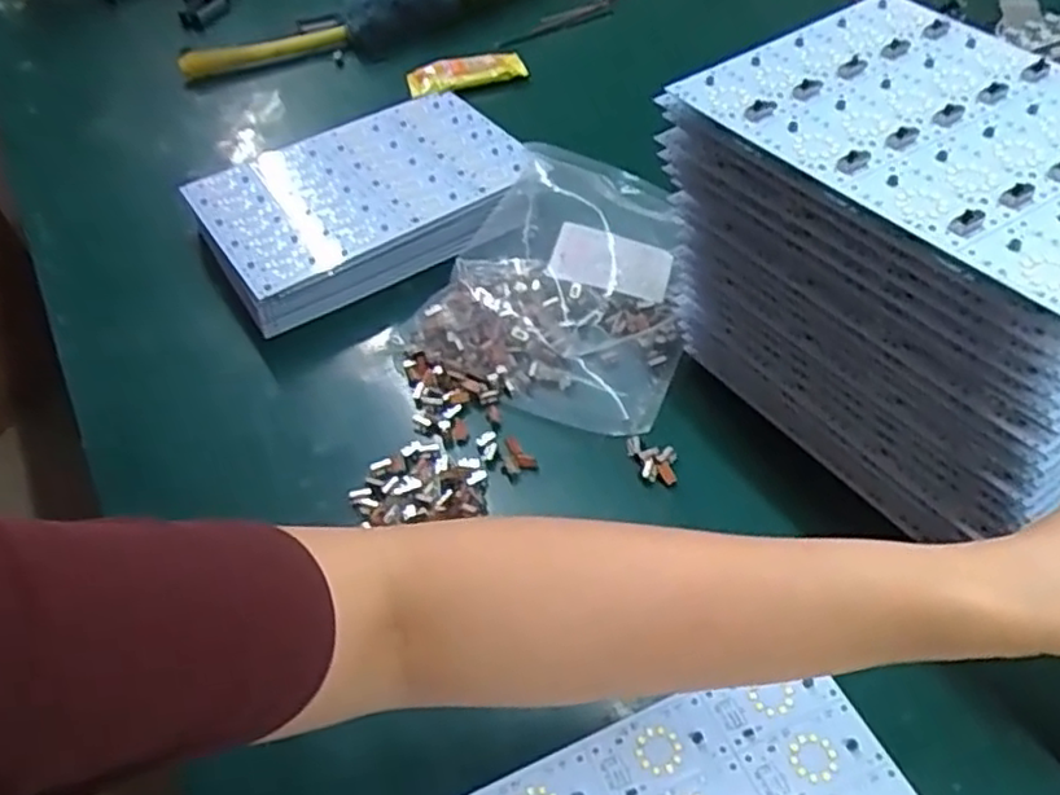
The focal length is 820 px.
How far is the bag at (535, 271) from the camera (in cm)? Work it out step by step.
Opposite edges: (397, 327), (654, 424)
Real span ~ 19.8 cm
Span in pixels = sqrt((654 - 397)**2 + (424 - 327)**2) = 275 px
Depth = focal length * real span / span in pixels = 820 * 19.8 / 275 = 59.0 cm
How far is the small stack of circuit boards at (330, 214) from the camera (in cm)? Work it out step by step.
Opposite edges: (224, 274), (521, 143)
Real span ~ 26.7 cm
Span in pixels = sqrt((521 - 224)**2 + (274 - 143)**2) = 325 px
Depth = focal length * real span / span in pixels = 820 * 26.7 / 325 = 67.4 cm
